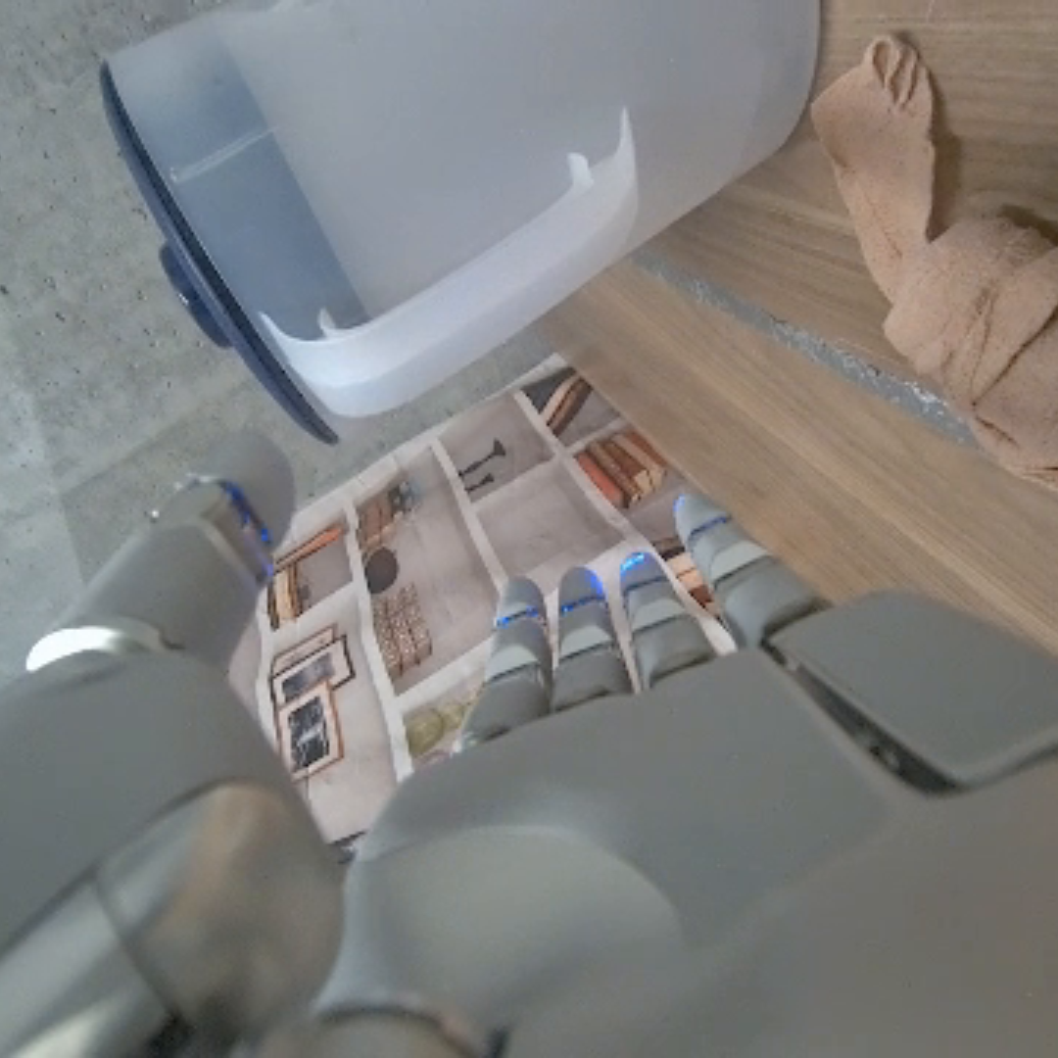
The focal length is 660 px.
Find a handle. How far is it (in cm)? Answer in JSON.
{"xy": [380, 362], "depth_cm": 22.2}
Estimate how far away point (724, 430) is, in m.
0.583
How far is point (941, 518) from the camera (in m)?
0.369
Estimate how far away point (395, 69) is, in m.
0.222
